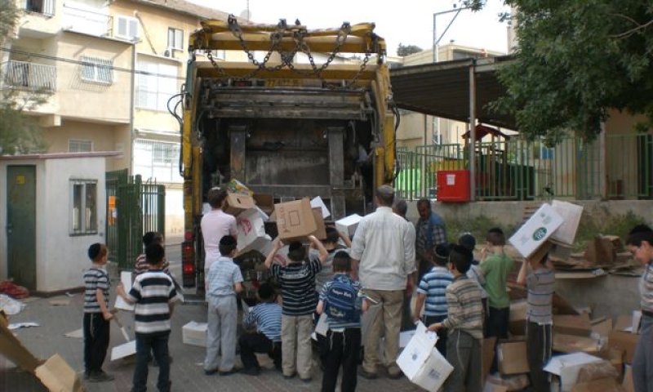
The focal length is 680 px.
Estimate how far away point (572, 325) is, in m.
6.141
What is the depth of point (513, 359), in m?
5.797
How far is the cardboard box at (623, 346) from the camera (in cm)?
584.4
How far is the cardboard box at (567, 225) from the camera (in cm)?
560.9
